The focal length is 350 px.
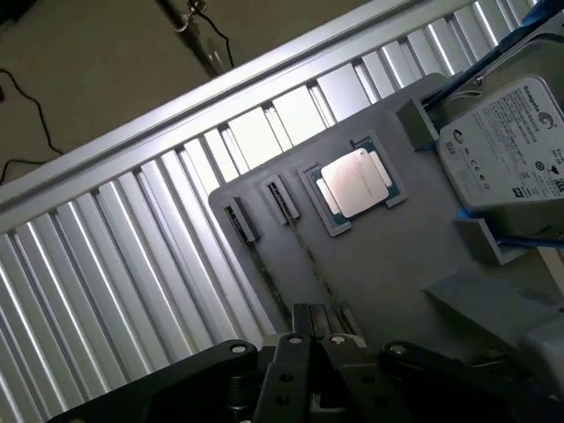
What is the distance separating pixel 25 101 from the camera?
1.174 m

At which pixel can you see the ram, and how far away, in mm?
[303, 256], 266 mm

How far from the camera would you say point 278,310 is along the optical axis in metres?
0.267

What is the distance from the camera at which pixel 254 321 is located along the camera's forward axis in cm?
28.1

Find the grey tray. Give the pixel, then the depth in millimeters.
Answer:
(397, 264), 264 millimeters

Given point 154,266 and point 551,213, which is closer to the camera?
point 551,213

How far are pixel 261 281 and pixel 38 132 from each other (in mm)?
1259

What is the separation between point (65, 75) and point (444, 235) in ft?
4.358

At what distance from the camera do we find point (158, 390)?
0.266 ft

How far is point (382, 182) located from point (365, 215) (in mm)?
29

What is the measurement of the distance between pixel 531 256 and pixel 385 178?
129mm

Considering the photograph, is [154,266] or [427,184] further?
[154,266]

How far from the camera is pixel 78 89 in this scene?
1152 mm

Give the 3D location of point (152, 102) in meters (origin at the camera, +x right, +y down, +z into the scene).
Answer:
(-0.420, -0.370, 1.129)

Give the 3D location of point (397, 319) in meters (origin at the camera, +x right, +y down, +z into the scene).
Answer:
(0.089, 0.080, 0.265)

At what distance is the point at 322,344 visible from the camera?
11.1 centimetres

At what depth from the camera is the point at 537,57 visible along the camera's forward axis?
13.9 centimetres

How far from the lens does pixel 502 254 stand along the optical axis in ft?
0.738
